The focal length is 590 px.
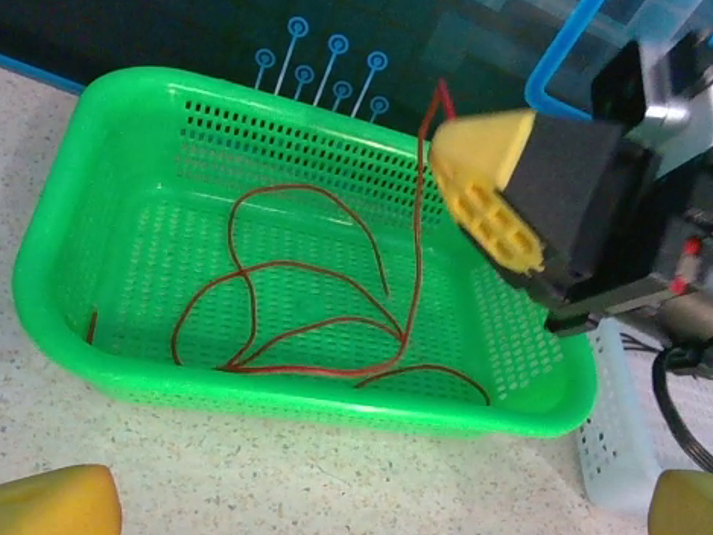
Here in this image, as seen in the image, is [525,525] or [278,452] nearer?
[278,452]

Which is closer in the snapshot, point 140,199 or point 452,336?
point 140,199

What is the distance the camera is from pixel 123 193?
0.450 meters

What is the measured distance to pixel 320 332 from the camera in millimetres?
464

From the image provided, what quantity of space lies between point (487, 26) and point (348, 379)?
31.1 cm

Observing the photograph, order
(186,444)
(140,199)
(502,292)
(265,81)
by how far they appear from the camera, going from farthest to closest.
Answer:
(265,81)
(502,292)
(140,199)
(186,444)

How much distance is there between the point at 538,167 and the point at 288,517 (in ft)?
0.897

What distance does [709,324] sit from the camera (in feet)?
0.713

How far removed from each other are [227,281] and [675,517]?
40.6 cm

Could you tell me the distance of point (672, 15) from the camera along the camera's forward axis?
18.61 inches

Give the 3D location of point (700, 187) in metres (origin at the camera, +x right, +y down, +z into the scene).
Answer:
(0.113, -0.026, 0.191)

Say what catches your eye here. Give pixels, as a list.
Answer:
- red cable (417, 263)

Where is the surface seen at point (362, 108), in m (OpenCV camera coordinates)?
(0.006, -0.149, 0.559)

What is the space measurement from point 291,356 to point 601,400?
242mm

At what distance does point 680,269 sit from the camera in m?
0.188

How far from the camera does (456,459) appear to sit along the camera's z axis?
1.453 feet

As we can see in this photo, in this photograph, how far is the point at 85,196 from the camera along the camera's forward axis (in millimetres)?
365

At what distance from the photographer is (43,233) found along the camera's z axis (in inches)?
12.69
